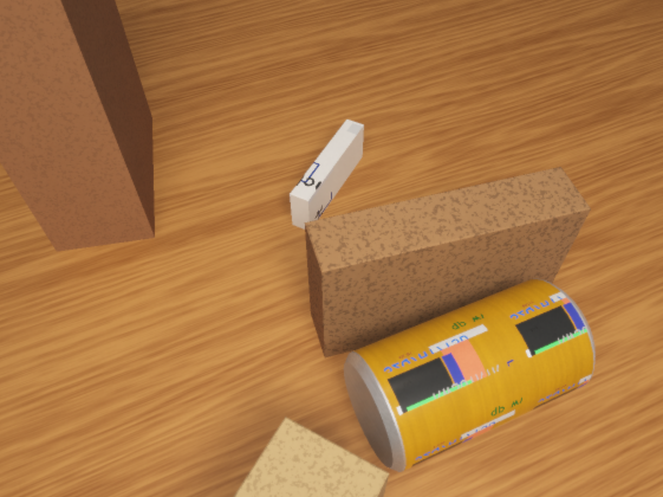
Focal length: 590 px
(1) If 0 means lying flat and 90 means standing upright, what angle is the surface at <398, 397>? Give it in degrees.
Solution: Approx. 17 degrees.
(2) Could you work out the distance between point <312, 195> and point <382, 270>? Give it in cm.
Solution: Approx. 11.5cm.
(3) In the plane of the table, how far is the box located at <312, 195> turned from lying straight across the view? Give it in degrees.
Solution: Approx. 63 degrees.
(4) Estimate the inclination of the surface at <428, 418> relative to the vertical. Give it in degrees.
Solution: Approx. 47 degrees.
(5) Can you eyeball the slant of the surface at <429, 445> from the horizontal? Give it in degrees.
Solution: Approx. 72 degrees.
